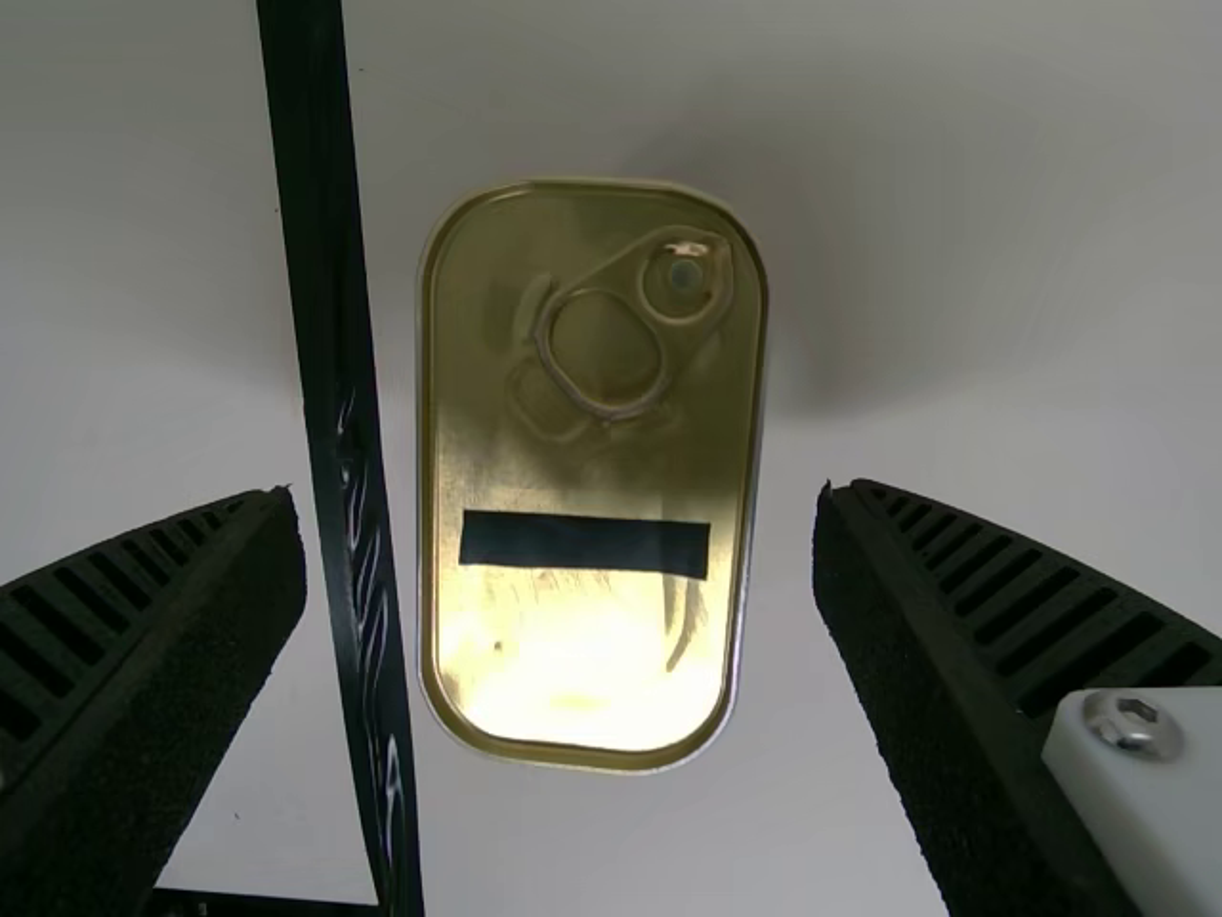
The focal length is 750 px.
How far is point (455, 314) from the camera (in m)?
0.124
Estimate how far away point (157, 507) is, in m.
0.187
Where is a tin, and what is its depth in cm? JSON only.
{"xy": [590, 461], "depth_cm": 12.8}
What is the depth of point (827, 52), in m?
0.152
